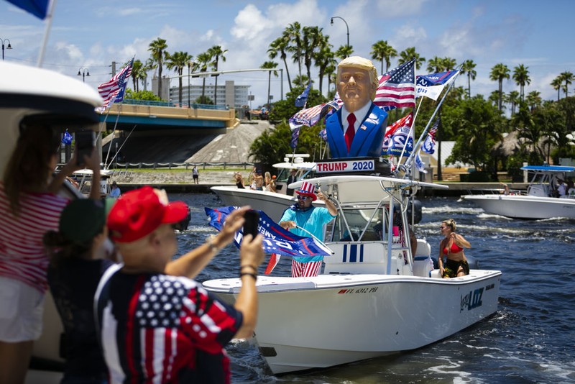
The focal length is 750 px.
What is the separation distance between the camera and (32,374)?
4.30m

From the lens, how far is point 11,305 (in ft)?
12.7

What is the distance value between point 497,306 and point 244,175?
4958 cm

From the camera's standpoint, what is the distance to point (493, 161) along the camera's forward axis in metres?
69.4

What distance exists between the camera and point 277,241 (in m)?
9.41

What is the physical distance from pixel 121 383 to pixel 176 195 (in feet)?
176

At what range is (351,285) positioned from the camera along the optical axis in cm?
954

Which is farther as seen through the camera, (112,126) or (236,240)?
(112,126)

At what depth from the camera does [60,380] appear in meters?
4.05

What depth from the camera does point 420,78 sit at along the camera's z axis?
45.9ft

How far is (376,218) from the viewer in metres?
11.2

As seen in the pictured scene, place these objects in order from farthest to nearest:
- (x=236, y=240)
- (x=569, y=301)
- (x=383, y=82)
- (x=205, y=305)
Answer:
(x=569, y=301) > (x=383, y=82) > (x=236, y=240) > (x=205, y=305)

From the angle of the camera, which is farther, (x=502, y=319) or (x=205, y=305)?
(x=502, y=319)

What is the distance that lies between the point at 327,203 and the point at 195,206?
112ft

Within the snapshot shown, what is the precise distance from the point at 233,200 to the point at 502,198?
13741 millimetres

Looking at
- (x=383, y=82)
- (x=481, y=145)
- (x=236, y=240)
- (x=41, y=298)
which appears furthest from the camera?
(x=481, y=145)

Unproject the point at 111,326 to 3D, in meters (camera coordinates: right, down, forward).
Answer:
(-0.77, 0.59, 3.28)

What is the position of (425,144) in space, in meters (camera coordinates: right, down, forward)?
(4.64, -1.58, 25.09)

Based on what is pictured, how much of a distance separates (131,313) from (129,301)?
0.18 ft

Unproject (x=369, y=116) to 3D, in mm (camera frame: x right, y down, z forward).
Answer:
(1234, -1136, 11320)

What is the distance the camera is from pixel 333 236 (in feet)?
36.8

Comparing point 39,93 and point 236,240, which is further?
point 236,240

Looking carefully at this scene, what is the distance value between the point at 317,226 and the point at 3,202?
725 cm
